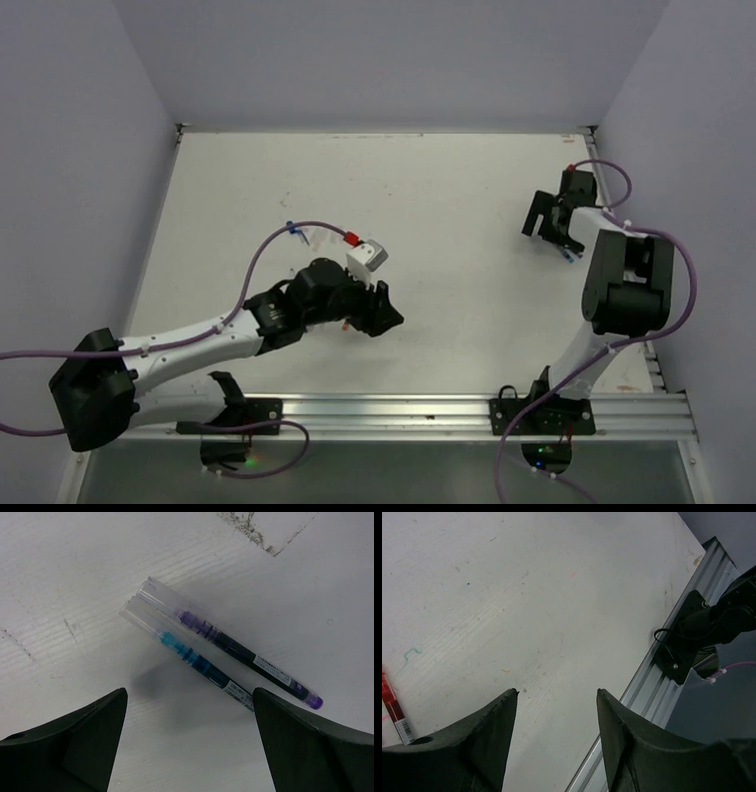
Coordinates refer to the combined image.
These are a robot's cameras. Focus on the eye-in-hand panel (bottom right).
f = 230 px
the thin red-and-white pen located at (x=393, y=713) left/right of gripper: left
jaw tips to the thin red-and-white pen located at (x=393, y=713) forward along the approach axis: 16 mm
